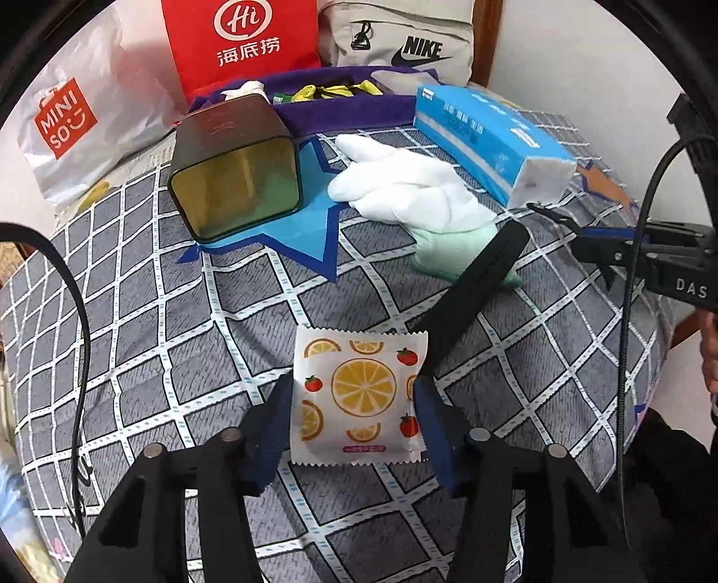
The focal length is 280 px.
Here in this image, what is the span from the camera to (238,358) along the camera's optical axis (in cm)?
12.4

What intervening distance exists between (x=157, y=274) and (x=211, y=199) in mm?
65

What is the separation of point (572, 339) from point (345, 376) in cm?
14.8

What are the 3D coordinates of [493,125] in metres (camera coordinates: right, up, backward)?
(0.112, 0.150, -0.163)

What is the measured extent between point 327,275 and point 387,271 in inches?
1.30

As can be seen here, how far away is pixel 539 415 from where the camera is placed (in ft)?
0.380

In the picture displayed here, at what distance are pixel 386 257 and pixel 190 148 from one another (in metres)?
0.142

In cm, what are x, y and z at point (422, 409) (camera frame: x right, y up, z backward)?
(2.5, -3.6, -9.5)

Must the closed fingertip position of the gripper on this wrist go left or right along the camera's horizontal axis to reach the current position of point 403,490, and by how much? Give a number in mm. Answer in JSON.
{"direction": "right", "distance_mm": 21}

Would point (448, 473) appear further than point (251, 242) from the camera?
No

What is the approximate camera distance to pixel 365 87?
0.248 meters

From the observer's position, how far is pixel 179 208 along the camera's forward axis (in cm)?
13.5

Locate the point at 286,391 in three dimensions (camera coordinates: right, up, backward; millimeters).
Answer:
(-26, -31, -101)

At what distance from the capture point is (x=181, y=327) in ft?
0.433

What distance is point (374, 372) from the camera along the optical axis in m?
0.108

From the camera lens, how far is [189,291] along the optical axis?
5.85 inches

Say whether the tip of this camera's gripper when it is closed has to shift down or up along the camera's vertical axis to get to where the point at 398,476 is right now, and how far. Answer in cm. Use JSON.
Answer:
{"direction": "down", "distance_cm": 3.4}

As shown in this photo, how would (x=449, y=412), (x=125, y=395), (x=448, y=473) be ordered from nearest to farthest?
(x=448, y=473), (x=449, y=412), (x=125, y=395)

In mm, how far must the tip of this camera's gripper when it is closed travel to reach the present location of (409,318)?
43

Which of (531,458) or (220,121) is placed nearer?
(531,458)

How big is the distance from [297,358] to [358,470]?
0.174ft

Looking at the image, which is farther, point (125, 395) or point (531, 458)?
point (125, 395)

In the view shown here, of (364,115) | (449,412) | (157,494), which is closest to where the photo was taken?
(157,494)

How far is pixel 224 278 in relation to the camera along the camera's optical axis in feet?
0.495

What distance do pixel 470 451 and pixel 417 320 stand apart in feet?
0.263

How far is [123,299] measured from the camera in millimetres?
143

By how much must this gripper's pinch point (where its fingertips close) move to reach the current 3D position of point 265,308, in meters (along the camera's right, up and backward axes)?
(-0.046, 0.037, -0.009)
